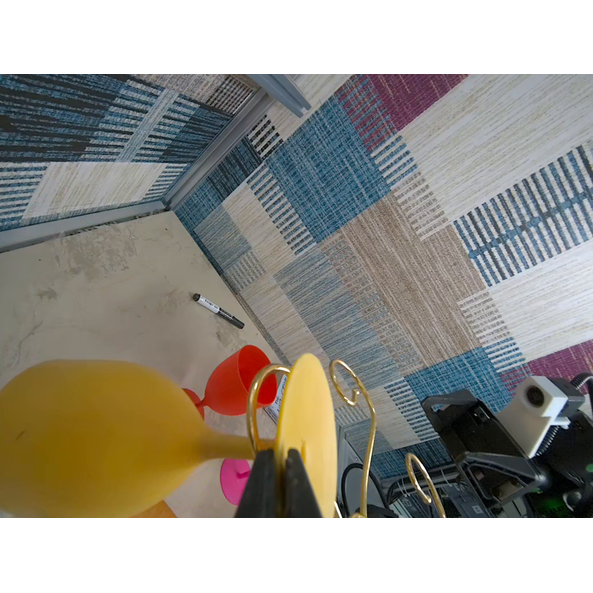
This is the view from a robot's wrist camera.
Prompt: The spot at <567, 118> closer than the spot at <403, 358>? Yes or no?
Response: Yes.

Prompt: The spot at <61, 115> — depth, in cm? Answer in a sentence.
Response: Measured from the camera, the spot at <61, 115> is 31.6 cm away.

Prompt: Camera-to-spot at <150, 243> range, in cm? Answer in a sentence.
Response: From the viewpoint of this photo, the spot at <150, 243> is 58.6 cm away.

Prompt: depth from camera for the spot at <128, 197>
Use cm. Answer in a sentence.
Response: Looking through the camera, the spot at <128, 197> is about 57.9 cm away.

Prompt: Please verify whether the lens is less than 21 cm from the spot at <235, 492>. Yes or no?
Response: No.

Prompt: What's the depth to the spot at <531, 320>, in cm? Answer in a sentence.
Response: From the viewpoint of this photo, the spot at <531, 320> is 66.2 cm away.

